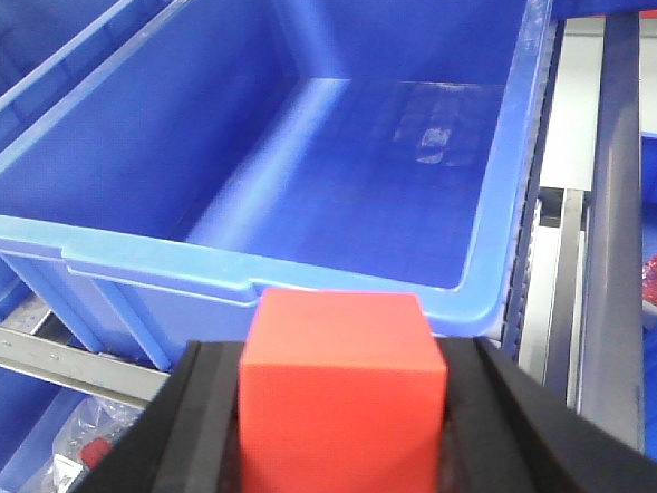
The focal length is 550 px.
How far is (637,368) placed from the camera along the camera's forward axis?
359 millimetres

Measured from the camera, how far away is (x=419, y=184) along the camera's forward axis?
1.837 feet

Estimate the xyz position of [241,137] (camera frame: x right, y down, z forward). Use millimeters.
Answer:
(-103, -130, 655)

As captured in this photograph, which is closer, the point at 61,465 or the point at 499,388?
the point at 499,388

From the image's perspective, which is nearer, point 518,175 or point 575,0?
point 518,175

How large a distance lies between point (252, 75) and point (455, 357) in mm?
617

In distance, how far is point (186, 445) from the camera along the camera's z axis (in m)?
0.080

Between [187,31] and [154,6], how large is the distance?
86 millimetres

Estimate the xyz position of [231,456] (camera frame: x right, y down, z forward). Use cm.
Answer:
(-1.3, 2.9, 7.7)

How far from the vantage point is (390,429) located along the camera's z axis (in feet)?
0.308

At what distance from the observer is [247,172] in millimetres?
616

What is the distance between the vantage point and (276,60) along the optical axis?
71.3 centimetres

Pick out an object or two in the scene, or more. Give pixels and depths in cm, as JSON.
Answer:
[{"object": "red cube", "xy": [340, 407], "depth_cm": 9.0}, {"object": "large blue crate", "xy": [312, 177], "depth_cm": 59.4}]

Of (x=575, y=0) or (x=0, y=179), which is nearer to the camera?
(x=0, y=179)

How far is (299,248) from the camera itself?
526 mm

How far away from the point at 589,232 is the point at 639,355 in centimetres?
11.9

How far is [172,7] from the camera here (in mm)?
540

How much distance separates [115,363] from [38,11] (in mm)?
560
